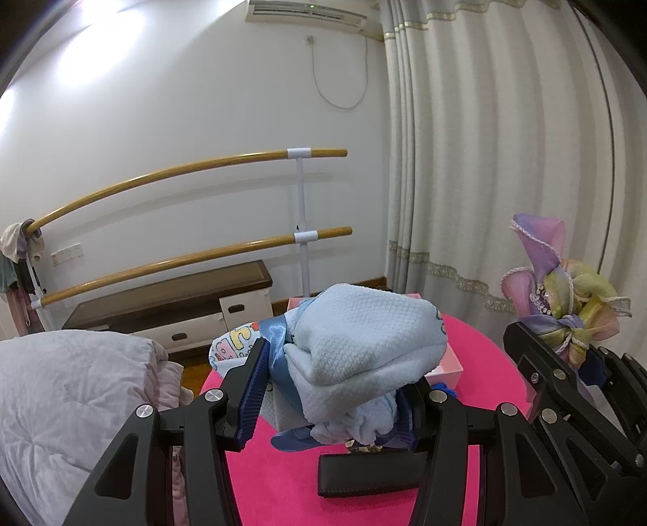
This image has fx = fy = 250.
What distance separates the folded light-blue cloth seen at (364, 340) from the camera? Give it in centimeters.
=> I'd estimate 8.3 cm.
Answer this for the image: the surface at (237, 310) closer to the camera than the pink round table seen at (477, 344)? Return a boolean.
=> False
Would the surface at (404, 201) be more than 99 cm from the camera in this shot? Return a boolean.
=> True
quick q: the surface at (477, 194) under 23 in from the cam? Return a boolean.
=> False
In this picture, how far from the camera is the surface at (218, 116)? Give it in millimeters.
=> 1243 mm.
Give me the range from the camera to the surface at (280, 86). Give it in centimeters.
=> 130.1 cm from the camera.
